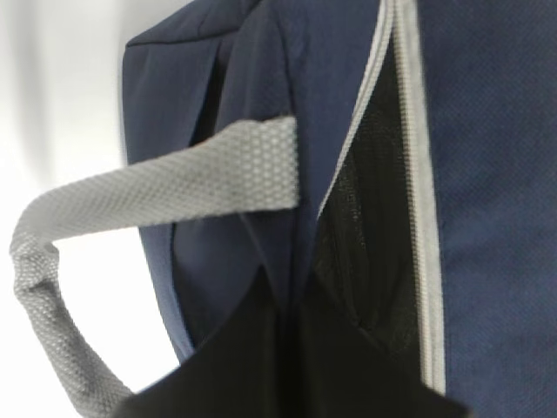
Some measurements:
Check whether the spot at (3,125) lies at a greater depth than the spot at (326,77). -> yes
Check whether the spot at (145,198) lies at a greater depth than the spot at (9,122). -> no
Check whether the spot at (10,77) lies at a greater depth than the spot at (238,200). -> yes
